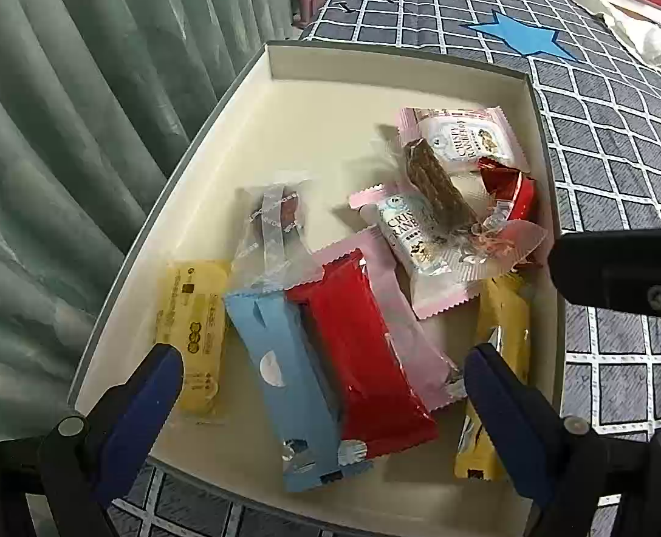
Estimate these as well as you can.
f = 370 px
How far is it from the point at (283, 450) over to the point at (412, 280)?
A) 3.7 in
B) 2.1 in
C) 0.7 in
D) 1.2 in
A) 3.7 in
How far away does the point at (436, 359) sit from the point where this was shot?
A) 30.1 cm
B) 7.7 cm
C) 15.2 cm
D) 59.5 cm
C) 15.2 cm
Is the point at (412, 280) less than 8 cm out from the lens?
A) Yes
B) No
B) No
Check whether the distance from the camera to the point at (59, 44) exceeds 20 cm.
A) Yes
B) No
A) Yes
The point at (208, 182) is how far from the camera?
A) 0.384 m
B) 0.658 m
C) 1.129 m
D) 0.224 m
D) 0.224 m
